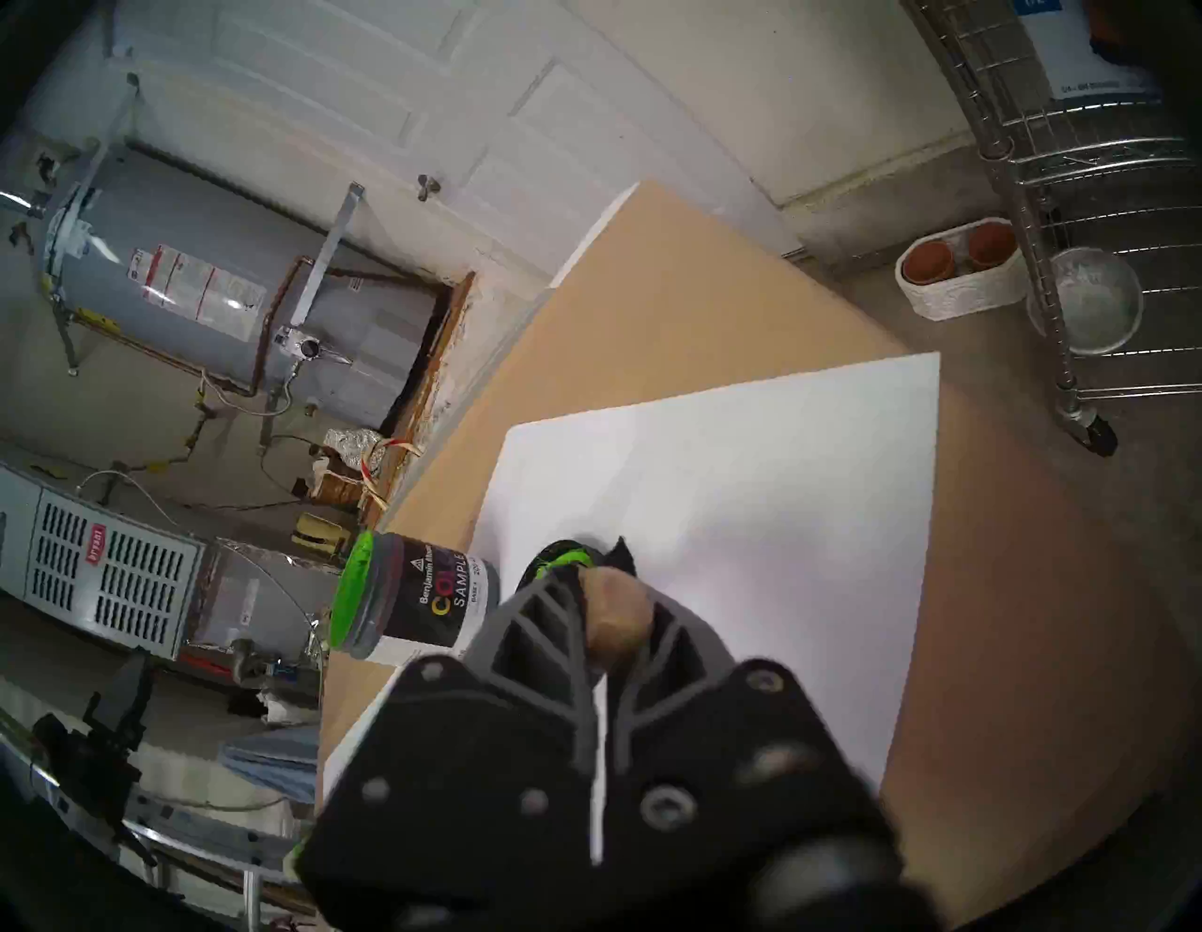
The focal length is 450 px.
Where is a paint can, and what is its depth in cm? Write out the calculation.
Position in the image: (411, 597)
Endpoints: (398, 665), (431, 544)
Apparent size = sqrt((431 - 398)^2 + (665 - 544)^2) = 125 px
True size: about 6.8 cm
Depth = focal length * true size / apparent size = 450 * 6.8 / 125 = 24.5 cm
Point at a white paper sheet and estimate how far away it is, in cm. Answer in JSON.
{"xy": [770, 503], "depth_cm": 14.9}
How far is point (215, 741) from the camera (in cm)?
119.6
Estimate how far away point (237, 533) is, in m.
1.600
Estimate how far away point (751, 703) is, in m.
0.068
